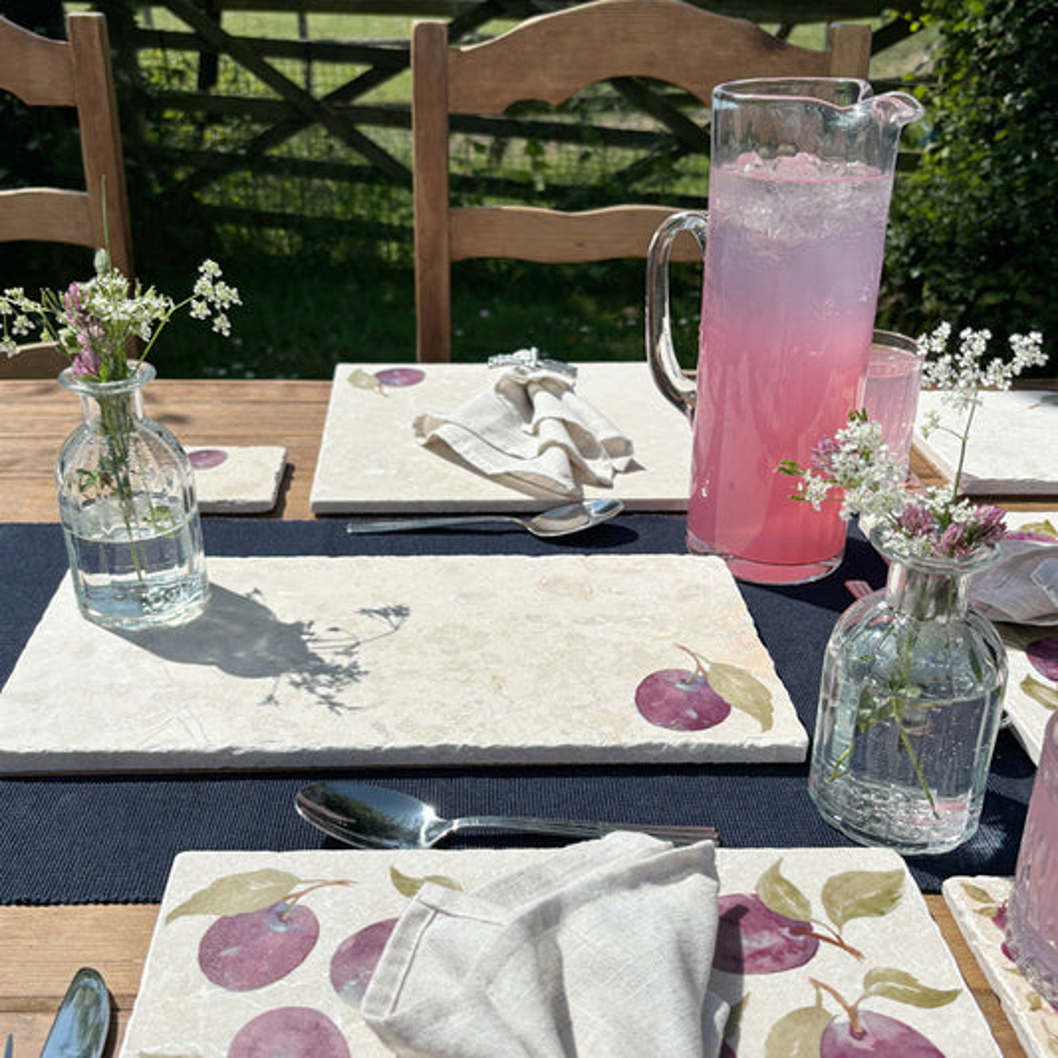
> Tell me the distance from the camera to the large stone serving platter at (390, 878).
76.6 cm
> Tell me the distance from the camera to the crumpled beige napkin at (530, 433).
115.9 cm
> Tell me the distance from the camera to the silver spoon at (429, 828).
79.7 cm
